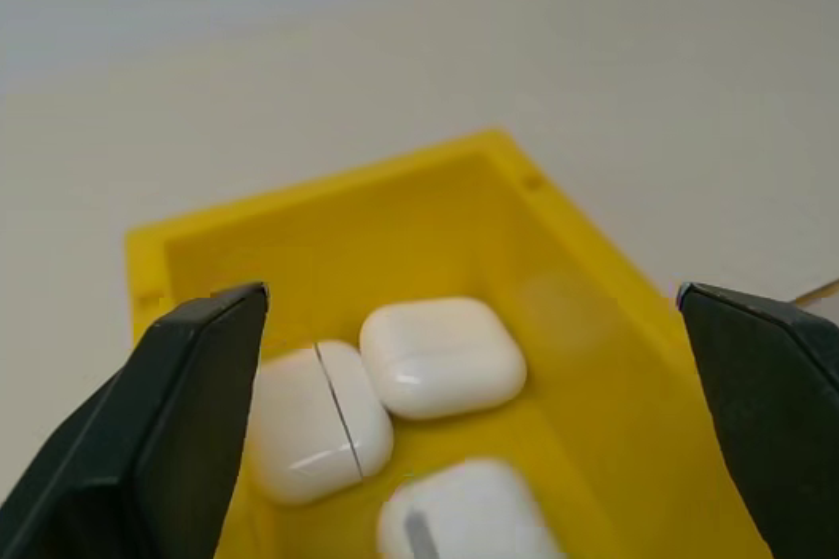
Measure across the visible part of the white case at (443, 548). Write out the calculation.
True size ≈ 4.4 cm
Edge pixels: (379, 552), (556, 542)
Apparent size = √((556 - 379)² + (552 - 542)²) = 177 px
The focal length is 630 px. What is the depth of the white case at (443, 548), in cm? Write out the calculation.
Depth = focal length · true size / apparent size = 630 · 4.4 / 177 = 15.7 cm
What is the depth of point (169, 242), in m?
0.167
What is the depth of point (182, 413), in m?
0.067
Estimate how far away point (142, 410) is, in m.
0.064
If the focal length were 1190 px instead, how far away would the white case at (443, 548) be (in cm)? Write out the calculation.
Depth = focal length · true size / apparent size = 1190 · 4.4 / 177 = 29.6 cm
